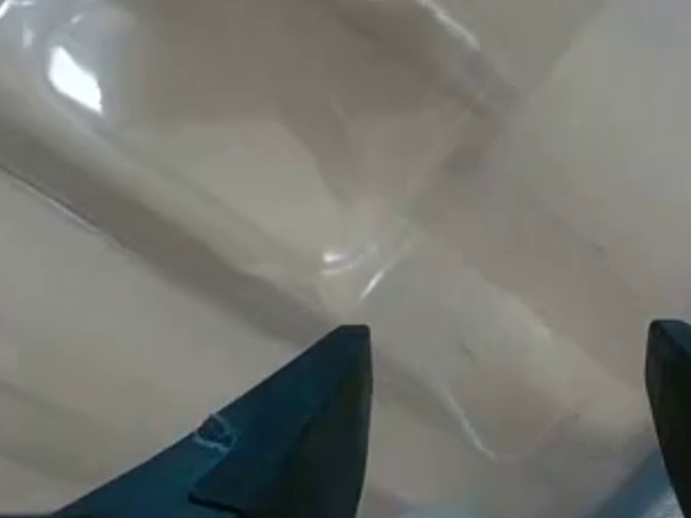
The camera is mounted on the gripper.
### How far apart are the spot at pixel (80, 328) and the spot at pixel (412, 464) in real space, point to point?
129 millimetres

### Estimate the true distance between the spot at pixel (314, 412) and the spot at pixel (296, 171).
170 millimetres

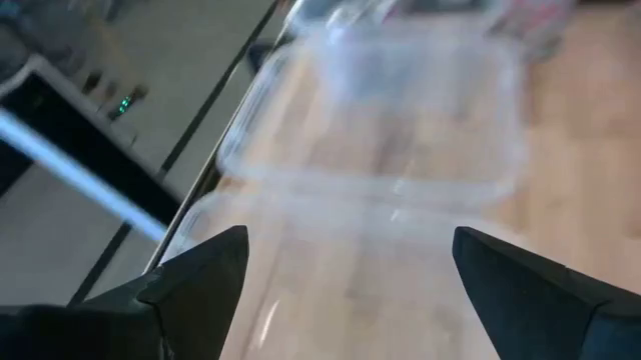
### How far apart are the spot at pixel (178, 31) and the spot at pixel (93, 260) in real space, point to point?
2051 millimetres

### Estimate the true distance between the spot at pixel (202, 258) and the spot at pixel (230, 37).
2759 millimetres

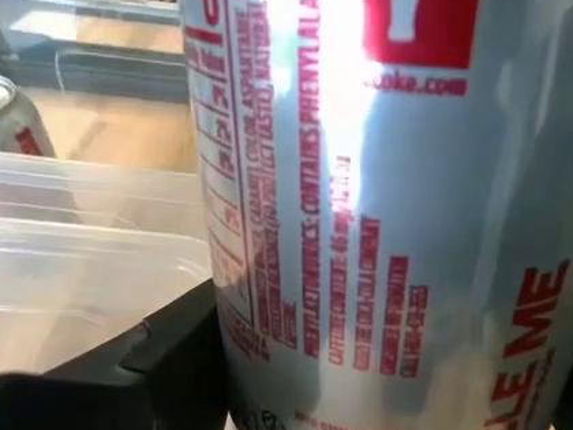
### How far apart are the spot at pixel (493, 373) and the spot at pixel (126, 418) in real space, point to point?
48 millimetres

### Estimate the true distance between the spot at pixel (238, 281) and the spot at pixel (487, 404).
41 millimetres

